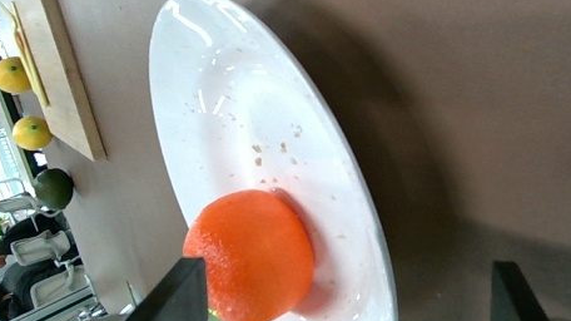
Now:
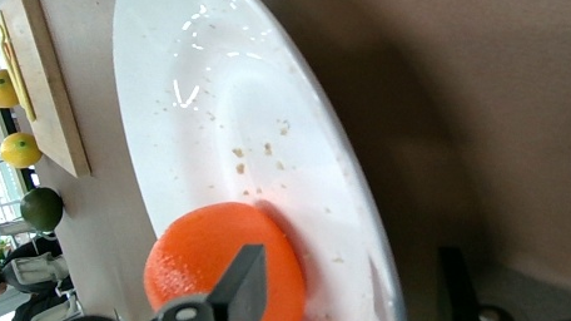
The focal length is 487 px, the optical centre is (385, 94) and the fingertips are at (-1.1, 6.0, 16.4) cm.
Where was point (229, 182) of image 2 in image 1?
[248, 172]
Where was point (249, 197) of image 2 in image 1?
[266, 185]
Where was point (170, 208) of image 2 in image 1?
[197, 193]
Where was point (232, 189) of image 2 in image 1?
[250, 178]
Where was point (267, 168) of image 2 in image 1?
[282, 162]
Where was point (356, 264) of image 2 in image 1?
[356, 240]
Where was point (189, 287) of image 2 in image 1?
[224, 258]
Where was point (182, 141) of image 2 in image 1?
[206, 137]
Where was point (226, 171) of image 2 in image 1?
[245, 162]
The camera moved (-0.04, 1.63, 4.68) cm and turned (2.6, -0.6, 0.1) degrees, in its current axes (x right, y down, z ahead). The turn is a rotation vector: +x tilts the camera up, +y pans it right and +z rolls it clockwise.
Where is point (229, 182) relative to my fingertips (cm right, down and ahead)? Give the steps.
In image 1: (248, 172)
Lens distortion: small
With the camera's turn undone = (248, 172) rotated by (-2.6, 0.6, -0.1) degrees = (253, 195)
Parallax in x = 253 − 229 = 24 px
Pixels from centre = 253 − 385 = -132 px
Depth = (focal length × move right − pixels from centre × move ahead) ÷ parallax = (487 × (-0.04) − (-132) × 4.68) ÷ 24 = (-19.48 − (-617.76)) ÷ 24 = 598.28 ÷ 24 = 24.9 cm
Right of the camera = (x − centre x) × depth ÷ focal length = (229 − 385) × 24.9 ÷ 487 = -8.0 cm
Down from the camera = (y − centre y) × depth ÷ focal length = (182 − 94) × 24.9 ÷ 487 = 4.5 cm
From the fingertips = (right, down, depth) − fingertips = (-8.0, 4.5, 24.9) − (-1.1, 6.0, 16.4) = (-6.9, -1.5, 8.5) cm
Is that point where the fingertips would close? no
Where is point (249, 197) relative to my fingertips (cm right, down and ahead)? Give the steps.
In image 1: (266, 185)
Lens distortion: small
With the camera's turn undone = (266, 185) rotated by (-2.6, 0.6, -0.1) degrees = (270, 208)
Parallax in x = 270 − 249 = 21 px
Pixels from centre = 270 − 385 = -115 px
Depth = (focal length × move right − pixels from centre × move ahead) ÷ parallax = (487 × (-0.04) − (-115) × 4.68) ÷ 21 = (-19.48 − (-538.2)) ÷ 21 = 518.72 ÷ 21 = 24.7 cm
Right of the camera = (x − centre x) × depth ÷ focal length = (249 − 385) × 24.7 ÷ 487 = -6.9 cm
Down from the camera = (y − centre y) × depth ÷ focal length = (197 − 94) × 24.7 ÷ 487 = 5.2 cm
From the fingertips = (right, down, depth) − fingertips = (-6.9, 5.2, 24.7) − (-1.1, 6.0, 16.4) = (-5.8, -0.8, 8.3) cm
Is that point where the fingertips would close? no
